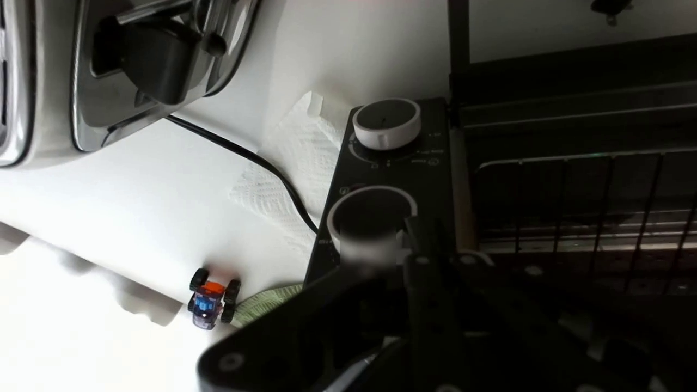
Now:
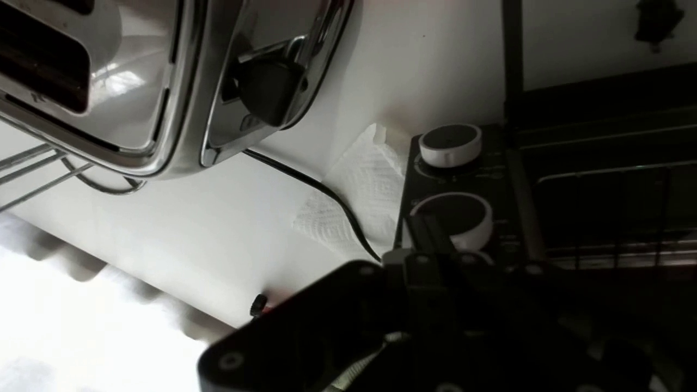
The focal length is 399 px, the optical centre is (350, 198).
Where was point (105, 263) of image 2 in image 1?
[28, 235]
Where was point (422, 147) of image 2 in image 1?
[356, 126]
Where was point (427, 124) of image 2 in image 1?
[368, 93]
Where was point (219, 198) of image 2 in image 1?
[146, 169]
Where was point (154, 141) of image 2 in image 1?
[4, 126]
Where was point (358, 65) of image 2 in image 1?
[291, 23]
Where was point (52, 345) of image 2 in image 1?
out of view
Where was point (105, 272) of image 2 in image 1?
[28, 244]
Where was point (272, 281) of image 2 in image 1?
[213, 254]
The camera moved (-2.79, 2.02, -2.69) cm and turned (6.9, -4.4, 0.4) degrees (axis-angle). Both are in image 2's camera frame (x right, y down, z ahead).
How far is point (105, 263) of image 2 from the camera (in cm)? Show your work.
In image 1: (28, 235)
Lens distortion: small
Without the rotation = (28, 235) rotated by (-6.9, 4.4, -0.4) degrees = (71, 283)
Parallax in x = 71 − 105 = -34 px
Pixels from centre = 71 − 350 = -279 px
Depth = (focal length × move right − pixels from centre × move ahead) / parallax = (399 × (-2.79) − (-279) × (-2.69)) / (-34) = (-1113.21 − 750.51) / (-34) = -1863.72 / (-34) = 54.8 cm
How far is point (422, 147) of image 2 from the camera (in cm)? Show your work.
In image 1: (356, 126)
Lens distortion: small
Without the rotation = (356, 126) rotated by (-6.9, 4.4, -0.4) degrees = (386, 174)
Parallax in x = 386 − 422 = -36 px
Pixels from centre = 386 − 350 = 36 px
Depth = (focal length × move right − pixels from centre × move ahead) / parallax = (399 × (-2.79) − 36 × (-2.69)) / (-36) = (-1113.21 − (-96.84)) / (-36) = -1016.37 / (-36) = 28.2 cm
